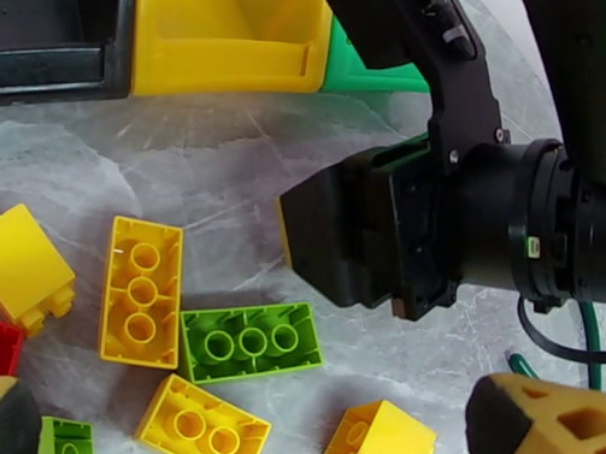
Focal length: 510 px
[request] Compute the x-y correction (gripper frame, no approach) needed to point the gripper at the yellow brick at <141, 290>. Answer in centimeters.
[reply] left 5.2; down 6.1
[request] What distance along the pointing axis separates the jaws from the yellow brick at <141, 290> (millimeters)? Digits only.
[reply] 104
